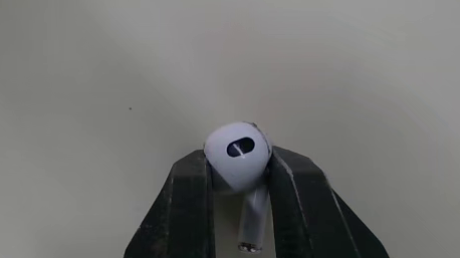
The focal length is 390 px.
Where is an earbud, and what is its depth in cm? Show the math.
Pixel: (237, 148)
Edge pixels: (230, 125), (263, 237)
Apparent size = √((263 - 230)² + (237 - 125)²) = 117 px
Actual size ≈ 2.8 cm
Depth = focal length × actual size / apparent size = 390 × 2.8 / 117 = 9.3 cm
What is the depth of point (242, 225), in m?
0.094
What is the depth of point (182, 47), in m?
0.115
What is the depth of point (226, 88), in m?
0.113
